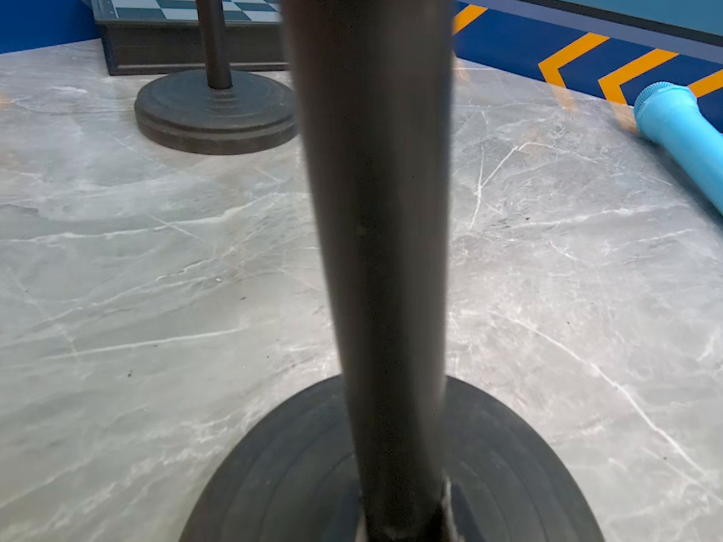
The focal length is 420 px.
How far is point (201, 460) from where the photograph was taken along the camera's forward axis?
0.459ft

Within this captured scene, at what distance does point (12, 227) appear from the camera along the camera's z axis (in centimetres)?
21.8

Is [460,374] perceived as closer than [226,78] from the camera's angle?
Yes

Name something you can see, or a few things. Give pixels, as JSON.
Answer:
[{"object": "stand pole", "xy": [377, 188]}]

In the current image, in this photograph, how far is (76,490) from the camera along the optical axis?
5.22 inches

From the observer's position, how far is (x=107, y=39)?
1.191ft

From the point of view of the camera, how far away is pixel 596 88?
0.537m

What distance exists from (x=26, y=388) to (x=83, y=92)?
26.5 centimetres

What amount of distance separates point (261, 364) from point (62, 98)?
0.284 m

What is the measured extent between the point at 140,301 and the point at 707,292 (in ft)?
0.946

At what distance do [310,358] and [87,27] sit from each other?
18.41 inches

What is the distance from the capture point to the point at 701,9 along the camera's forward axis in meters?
0.441

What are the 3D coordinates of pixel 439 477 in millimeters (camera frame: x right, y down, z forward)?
(15, 35, 75)

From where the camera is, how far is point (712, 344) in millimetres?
189

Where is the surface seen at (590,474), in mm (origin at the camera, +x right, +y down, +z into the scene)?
(81, 67, 141)

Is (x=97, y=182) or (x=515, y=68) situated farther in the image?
(x=515, y=68)

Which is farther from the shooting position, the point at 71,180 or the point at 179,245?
the point at 71,180

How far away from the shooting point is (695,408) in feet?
0.532
